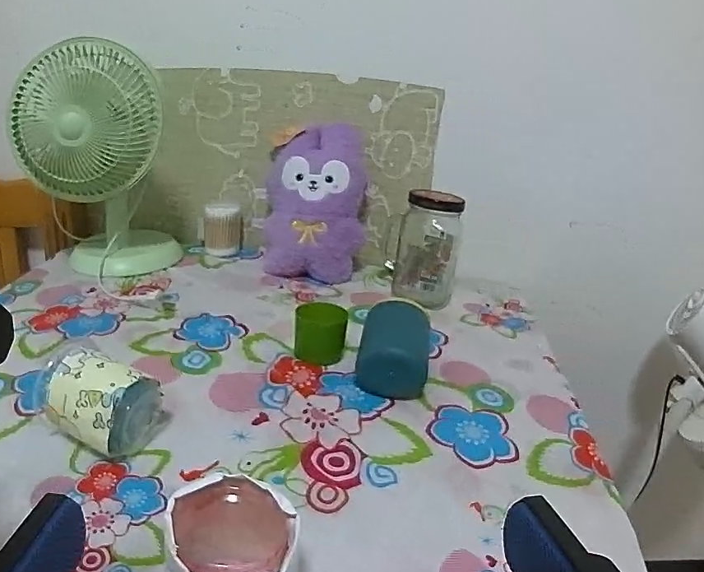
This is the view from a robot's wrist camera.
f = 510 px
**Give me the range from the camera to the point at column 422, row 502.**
Somewhere near 321 millimeters.

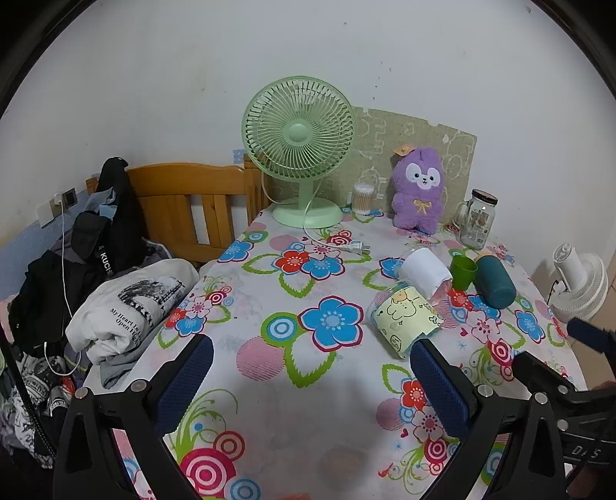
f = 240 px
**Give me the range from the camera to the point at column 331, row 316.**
Somewhere near 309 millimeters.

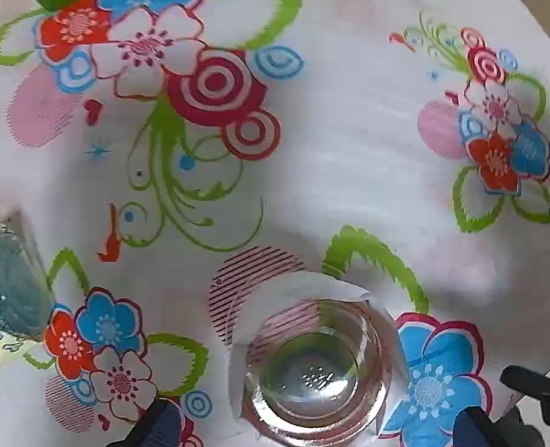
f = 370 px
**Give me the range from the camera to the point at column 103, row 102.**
Somewhere near 193 millimeters.

